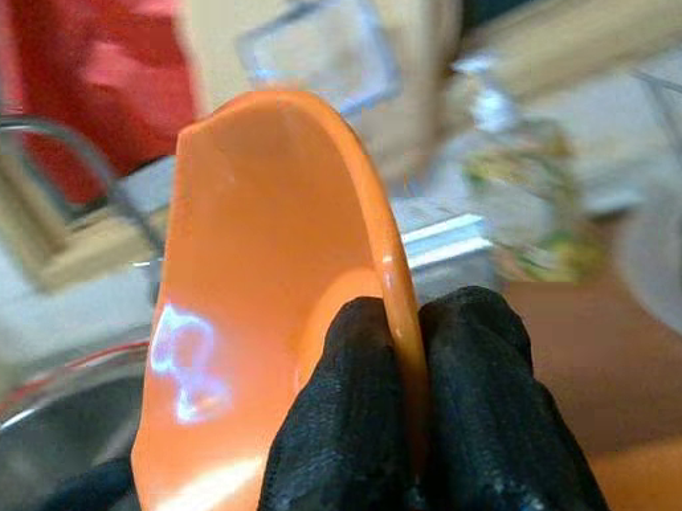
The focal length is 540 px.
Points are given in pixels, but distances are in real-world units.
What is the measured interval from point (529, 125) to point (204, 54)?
1.107 ft

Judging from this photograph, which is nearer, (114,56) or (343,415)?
(343,415)

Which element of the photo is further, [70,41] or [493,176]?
[70,41]

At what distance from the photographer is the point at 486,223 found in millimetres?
427

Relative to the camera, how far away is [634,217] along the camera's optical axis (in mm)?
407

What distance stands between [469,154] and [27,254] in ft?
2.257

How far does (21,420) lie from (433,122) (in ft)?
2.274

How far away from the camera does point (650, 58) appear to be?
0.441m

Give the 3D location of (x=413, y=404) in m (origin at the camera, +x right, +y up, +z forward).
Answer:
(0.010, -0.020, 0.073)

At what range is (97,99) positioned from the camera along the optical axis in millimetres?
668

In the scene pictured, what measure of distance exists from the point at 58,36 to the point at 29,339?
50.0cm

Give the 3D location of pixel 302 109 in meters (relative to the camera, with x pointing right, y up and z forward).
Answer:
(-0.008, 0.031, 0.115)

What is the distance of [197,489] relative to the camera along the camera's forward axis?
20.7 cm

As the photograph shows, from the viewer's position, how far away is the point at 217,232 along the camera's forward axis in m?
0.192

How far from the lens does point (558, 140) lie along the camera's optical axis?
379 millimetres

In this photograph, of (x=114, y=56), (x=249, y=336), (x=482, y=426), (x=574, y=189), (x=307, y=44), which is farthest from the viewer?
(x=114, y=56)

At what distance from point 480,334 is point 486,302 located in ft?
0.035

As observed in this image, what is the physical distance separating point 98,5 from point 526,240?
0.531m

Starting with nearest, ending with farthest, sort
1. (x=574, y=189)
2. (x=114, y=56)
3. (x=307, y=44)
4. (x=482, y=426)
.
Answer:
(x=482, y=426), (x=574, y=189), (x=307, y=44), (x=114, y=56)

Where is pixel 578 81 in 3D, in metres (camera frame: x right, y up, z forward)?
(0.211, 0.155, 0.465)

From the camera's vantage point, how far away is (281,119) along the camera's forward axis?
129 millimetres

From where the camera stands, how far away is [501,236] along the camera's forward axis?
1.376ft

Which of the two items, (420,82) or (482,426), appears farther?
(420,82)
